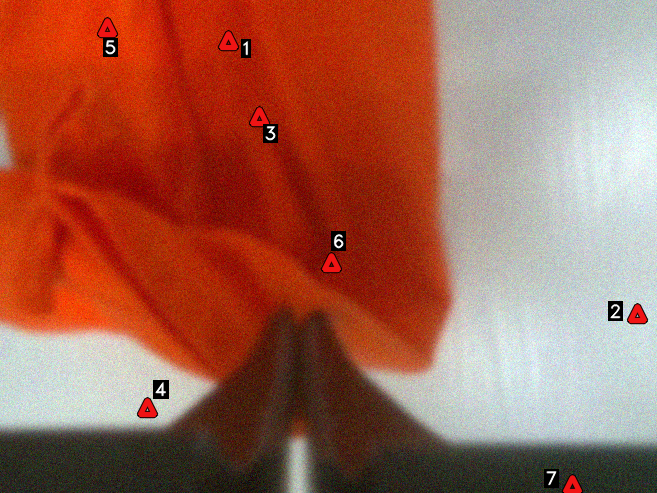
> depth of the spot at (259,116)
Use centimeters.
25.3 centimeters
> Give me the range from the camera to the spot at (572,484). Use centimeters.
3.1 centimeters
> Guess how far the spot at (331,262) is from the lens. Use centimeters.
25.3 centimeters
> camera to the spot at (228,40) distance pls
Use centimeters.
25.2 centimeters
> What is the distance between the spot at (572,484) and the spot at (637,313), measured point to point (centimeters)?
24.3 centimeters
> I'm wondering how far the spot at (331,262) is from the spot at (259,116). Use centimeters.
6.6 centimeters
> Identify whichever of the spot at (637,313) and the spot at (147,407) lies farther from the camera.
the spot at (147,407)
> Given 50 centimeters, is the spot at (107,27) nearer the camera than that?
yes
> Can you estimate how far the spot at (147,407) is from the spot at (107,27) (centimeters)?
19.5 centimeters
